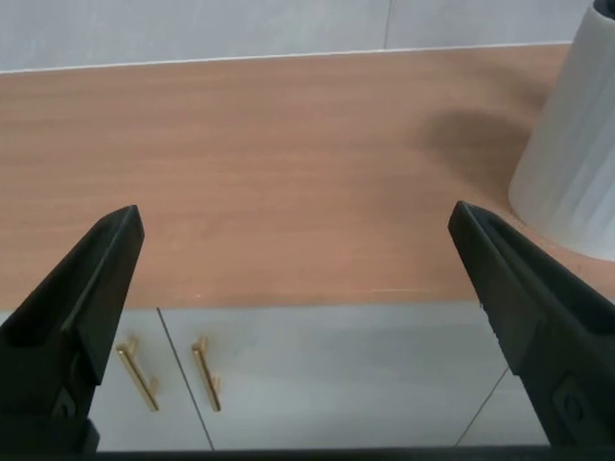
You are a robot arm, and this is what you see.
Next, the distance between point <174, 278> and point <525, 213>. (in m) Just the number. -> 0.359
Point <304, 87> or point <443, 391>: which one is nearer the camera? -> point <443, 391>
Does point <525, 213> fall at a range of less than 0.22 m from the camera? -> No.
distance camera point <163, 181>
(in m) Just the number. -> 0.542
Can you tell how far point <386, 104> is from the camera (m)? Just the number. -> 0.685
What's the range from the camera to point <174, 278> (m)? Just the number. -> 0.419
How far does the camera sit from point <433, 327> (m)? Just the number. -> 0.432
